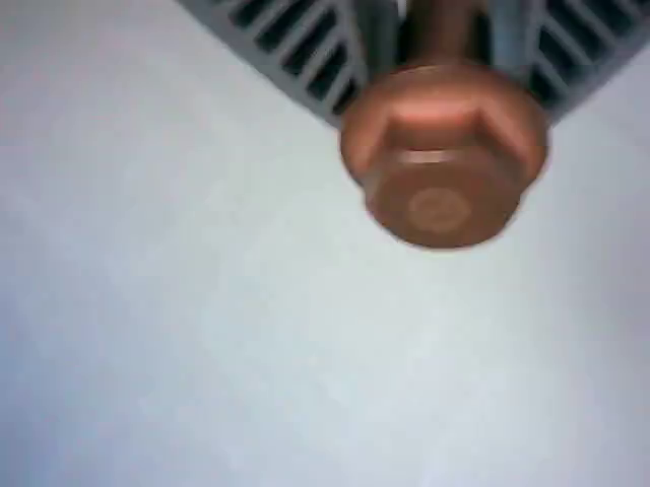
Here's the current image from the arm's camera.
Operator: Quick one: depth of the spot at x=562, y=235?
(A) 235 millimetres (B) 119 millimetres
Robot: (A)
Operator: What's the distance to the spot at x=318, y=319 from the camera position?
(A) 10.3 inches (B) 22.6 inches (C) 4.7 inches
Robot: (A)
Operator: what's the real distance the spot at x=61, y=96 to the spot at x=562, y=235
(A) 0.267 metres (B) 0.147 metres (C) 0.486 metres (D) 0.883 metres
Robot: (A)
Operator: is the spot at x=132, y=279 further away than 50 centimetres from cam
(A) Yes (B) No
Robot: (B)
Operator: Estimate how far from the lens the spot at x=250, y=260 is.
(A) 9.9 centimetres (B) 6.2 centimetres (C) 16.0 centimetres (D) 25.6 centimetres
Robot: (D)
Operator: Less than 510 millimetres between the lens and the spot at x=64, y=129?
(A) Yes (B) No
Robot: (A)
